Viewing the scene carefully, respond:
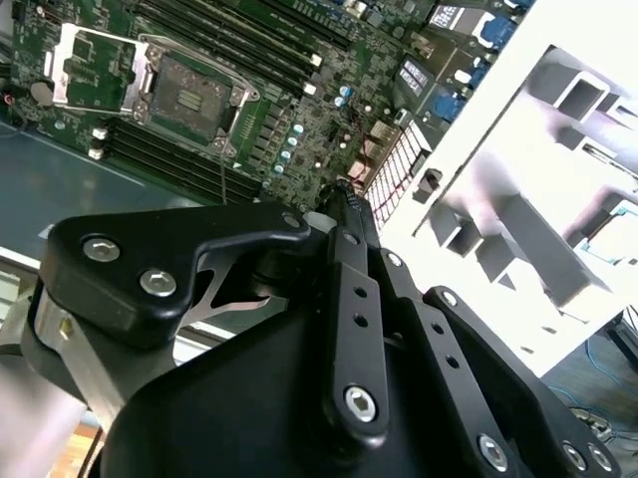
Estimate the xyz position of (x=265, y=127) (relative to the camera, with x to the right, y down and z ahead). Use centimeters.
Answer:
(-4.4, -9.2, 33.5)

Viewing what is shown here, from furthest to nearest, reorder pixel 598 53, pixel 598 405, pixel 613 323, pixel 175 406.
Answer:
pixel 598 405 → pixel 613 323 → pixel 598 53 → pixel 175 406

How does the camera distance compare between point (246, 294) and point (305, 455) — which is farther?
point (246, 294)

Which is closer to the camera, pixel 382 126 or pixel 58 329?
pixel 58 329

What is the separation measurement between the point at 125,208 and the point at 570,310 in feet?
1.157

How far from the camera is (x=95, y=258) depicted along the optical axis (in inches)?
2.89

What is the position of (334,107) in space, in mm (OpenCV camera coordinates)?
(14, -108, 330)

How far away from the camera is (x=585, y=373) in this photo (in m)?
1.719

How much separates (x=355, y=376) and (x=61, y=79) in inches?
12.34

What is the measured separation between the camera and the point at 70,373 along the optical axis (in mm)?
84

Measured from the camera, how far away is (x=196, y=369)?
0.066 metres

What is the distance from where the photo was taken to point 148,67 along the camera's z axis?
314 mm

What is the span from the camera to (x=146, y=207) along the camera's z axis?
346 millimetres

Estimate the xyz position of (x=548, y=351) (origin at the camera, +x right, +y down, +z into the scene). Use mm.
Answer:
(294, 147, 498)

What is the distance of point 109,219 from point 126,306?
0.97 inches

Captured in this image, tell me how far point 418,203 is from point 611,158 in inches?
9.40

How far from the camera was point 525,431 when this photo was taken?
3.44 inches

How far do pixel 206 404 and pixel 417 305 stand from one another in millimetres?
60

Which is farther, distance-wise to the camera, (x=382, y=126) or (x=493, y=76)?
(x=382, y=126)

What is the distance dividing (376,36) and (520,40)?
0.158 metres

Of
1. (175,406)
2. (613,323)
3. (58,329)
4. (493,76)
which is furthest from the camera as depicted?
(613,323)

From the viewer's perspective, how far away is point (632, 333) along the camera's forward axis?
4.163 ft

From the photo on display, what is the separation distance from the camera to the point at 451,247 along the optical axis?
14.86 inches
